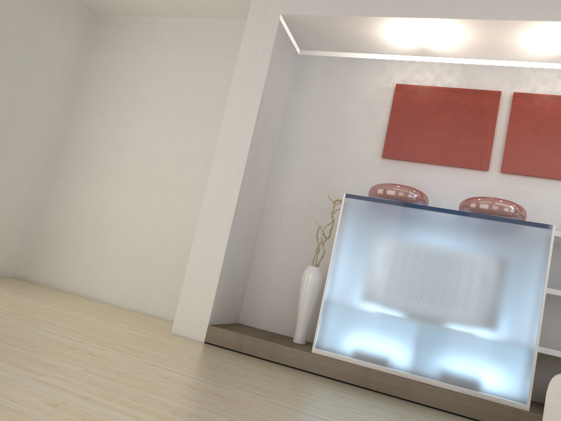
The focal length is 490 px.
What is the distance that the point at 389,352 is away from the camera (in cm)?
391

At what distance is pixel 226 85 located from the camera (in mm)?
5684

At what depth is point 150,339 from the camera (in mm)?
4011

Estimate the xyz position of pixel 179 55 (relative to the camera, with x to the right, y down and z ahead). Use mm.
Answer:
(-1244, -1904, 5977)

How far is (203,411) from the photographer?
7.92 feet

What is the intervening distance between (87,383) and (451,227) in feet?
9.49

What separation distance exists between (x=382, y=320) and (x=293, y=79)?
2.85 metres

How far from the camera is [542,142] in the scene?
446 centimetres

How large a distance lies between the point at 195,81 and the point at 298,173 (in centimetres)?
179

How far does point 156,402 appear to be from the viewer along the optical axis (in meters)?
2.39

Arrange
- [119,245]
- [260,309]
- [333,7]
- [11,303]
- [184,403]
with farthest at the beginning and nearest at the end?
[119,245], [260,309], [333,7], [11,303], [184,403]

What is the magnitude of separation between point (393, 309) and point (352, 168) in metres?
1.63

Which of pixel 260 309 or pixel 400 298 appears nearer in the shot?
pixel 400 298

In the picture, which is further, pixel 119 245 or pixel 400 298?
pixel 119 245

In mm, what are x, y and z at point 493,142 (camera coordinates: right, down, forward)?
(2033, -650, 4630)

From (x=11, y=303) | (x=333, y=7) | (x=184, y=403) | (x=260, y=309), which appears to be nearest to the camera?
(x=184, y=403)

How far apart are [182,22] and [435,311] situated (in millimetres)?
4548

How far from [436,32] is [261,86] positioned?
1709 mm

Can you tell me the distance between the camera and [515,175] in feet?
14.8

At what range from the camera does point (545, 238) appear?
372cm

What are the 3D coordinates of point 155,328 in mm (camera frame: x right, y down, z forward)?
(-1185, 1117, 4619)

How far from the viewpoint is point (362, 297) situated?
4.06 m

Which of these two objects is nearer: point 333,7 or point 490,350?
point 490,350
